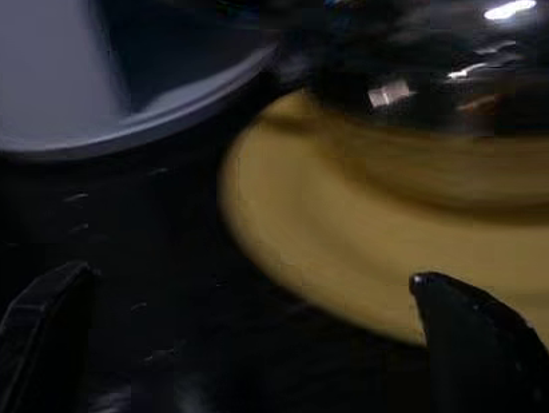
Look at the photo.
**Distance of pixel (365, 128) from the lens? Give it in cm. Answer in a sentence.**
The distance between the lens and pixel (365, 128) is 21.2 cm.

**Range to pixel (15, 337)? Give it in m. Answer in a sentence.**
Pixel (15, 337) is at a depth of 0.073 m.

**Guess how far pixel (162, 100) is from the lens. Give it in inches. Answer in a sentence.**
In camera coordinates, pixel (162, 100) has a depth of 12.4 in.

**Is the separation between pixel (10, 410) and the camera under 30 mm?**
No.

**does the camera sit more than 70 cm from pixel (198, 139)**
No.

